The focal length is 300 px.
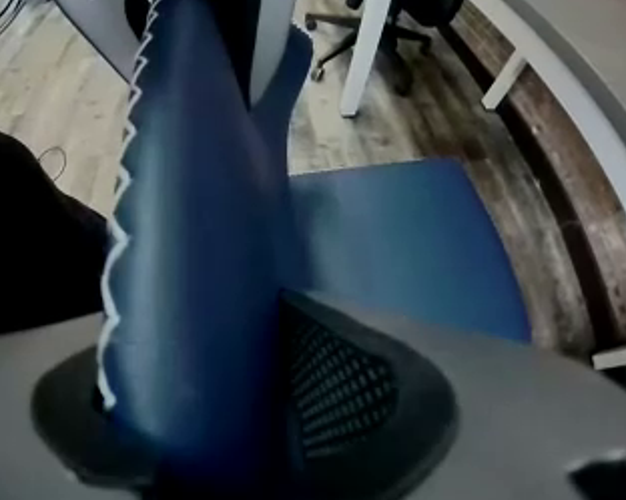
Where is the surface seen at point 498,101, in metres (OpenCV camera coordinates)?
(0.837, -0.569, 1.149)

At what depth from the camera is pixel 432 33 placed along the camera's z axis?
1.339 m

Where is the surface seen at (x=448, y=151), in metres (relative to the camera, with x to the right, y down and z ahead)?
(0.527, -0.340, 1.101)

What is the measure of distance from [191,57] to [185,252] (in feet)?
0.220

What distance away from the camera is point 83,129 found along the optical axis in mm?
882

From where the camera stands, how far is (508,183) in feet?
3.624

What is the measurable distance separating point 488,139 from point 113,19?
1390 mm

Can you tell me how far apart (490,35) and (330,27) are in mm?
781

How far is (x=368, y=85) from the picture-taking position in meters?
1.151

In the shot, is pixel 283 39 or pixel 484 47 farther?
pixel 484 47

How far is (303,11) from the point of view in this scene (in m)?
1.290

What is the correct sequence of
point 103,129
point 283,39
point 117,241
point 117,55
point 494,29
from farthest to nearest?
point 494,29 > point 103,129 > point 283,39 > point 117,55 > point 117,241

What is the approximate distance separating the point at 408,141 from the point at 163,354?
1.172 m

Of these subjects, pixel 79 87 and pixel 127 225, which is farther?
pixel 79 87

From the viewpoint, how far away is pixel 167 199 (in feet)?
0.222

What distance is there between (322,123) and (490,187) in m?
0.678

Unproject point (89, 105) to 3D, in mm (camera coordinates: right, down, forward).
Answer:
(-909, -536, 912)

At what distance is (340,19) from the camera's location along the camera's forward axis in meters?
1.129

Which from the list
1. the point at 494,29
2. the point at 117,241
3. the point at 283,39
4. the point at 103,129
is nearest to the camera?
the point at 117,241

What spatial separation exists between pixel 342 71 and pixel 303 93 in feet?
0.746

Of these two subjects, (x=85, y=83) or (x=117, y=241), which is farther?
(x=85, y=83)

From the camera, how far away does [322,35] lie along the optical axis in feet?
4.033

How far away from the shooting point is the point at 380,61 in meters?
1.203
